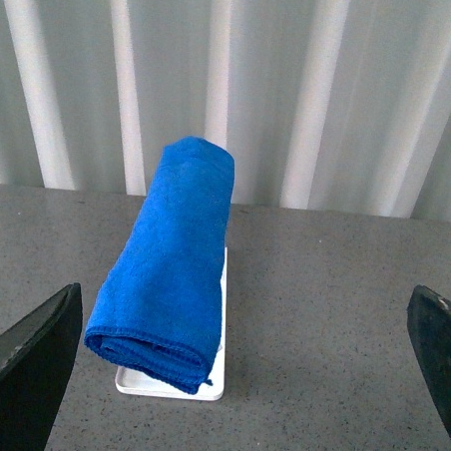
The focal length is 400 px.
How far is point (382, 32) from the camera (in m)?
0.56
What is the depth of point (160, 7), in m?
0.57
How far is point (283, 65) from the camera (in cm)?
59.8
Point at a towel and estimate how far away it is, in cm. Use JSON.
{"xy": [171, 261], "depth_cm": 31.6}
